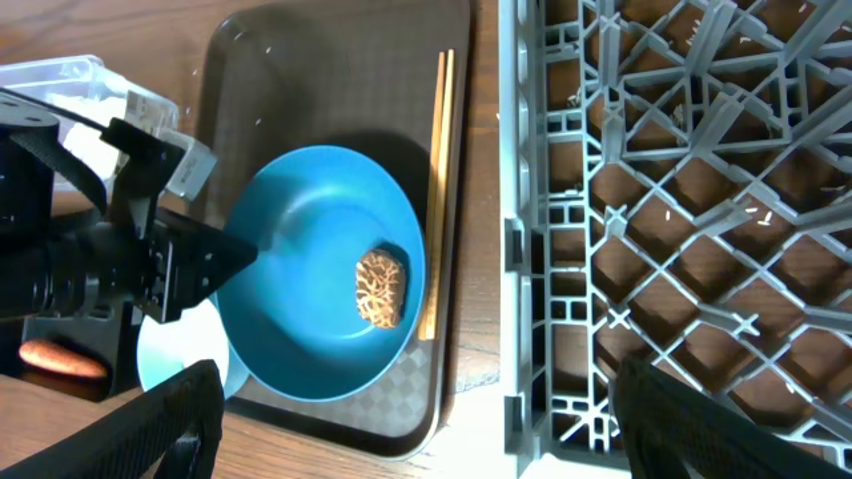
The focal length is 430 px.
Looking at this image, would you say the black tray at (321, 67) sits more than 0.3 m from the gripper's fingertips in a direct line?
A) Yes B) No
A

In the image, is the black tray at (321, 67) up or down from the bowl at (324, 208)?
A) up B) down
A

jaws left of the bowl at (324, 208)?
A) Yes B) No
B

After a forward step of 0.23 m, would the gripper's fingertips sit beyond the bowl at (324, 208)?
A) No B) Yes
A

